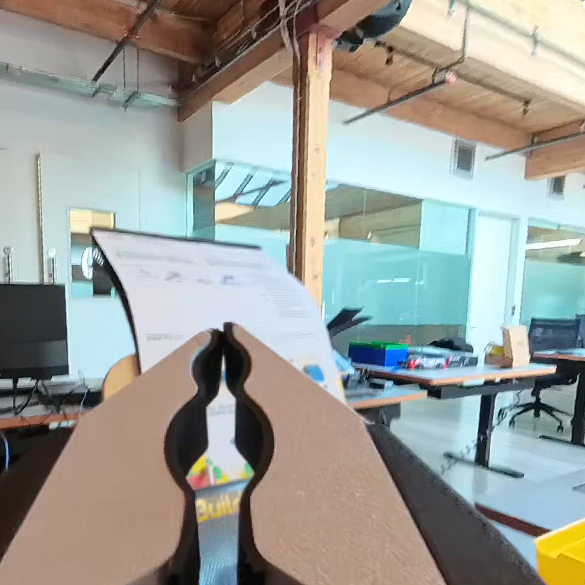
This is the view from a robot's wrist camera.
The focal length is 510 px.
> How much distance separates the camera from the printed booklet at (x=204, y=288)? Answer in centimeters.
64.4cm
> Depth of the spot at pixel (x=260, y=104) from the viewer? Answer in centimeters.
503.4cm
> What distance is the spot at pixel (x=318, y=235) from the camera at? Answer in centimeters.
369.3cm
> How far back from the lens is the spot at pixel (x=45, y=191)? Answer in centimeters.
433.1cm
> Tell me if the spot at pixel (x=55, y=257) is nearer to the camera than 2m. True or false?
False
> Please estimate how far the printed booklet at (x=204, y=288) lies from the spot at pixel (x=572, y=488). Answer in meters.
1.021m
